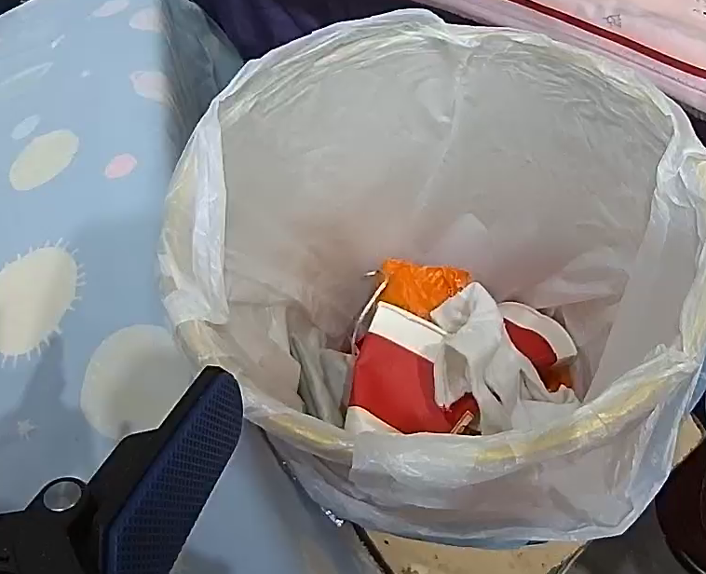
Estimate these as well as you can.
Work out how far the spot at pixel x=171, y=284 is from the orange wrapper at x=422, y=285. Don't guess: give 'null' if it isn't shown.

Around 20.5 cm.

Where along the depth axis is the white plastic bag at x=687, y=201, counting from the camera? Don't guess: give 'null' if it isn't shown.

Around 21.8 cm.

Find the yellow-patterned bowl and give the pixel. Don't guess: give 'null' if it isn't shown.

null

